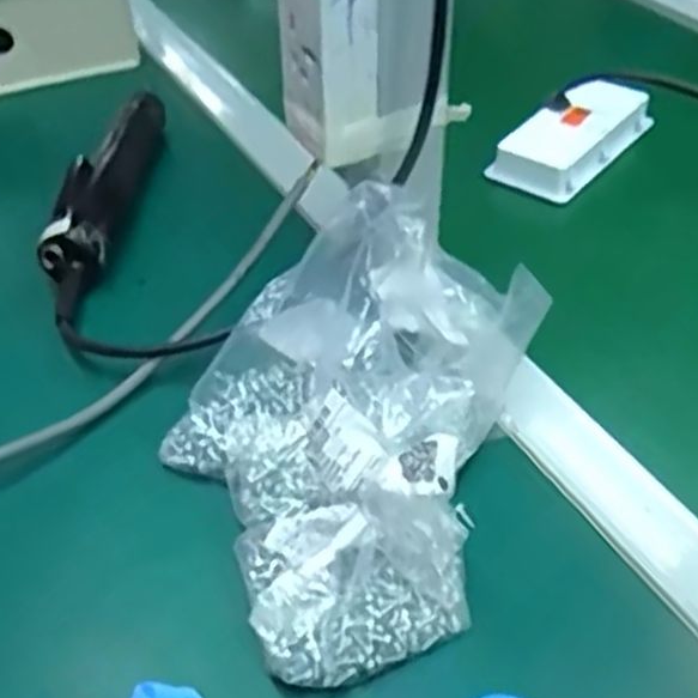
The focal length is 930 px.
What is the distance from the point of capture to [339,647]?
36.4 centimetres

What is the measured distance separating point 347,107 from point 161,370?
0.555 ft

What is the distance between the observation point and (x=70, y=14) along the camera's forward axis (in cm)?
75.8

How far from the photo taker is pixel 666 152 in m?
0.73

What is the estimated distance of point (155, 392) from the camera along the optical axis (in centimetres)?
49.2

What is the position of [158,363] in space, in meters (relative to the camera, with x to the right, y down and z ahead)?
(-0.102, 0.008, 0.495)

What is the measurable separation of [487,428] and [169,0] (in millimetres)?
1000

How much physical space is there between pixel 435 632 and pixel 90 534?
0.647 ft

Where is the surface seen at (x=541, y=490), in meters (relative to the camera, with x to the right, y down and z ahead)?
(0.177, 0.130, 0.850)

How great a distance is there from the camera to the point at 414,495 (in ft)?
1.17

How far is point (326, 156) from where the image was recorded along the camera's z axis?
482 millimetres

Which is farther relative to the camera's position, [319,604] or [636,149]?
[636,149]

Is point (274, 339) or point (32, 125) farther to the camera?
point (32, 125)

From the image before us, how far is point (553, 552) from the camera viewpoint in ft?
2.77

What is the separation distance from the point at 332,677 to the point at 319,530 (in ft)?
0.20

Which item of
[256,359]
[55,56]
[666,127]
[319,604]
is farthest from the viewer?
[55,56]

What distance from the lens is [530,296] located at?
0.47 meters

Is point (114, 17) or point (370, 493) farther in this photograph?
point (114, 17)

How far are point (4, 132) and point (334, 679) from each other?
561 mm

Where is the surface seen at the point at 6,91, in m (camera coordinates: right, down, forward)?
(-0.290, -0.217, 0.779)

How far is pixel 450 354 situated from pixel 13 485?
22.2 centimetres

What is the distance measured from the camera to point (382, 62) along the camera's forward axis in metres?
0.46

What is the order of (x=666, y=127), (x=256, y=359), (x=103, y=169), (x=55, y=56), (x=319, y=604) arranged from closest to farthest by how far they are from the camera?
(x=319, y=604) → (x=256, y=359) → (x=103, y=169) → (x=666, y=127) → (x=55, y=56)
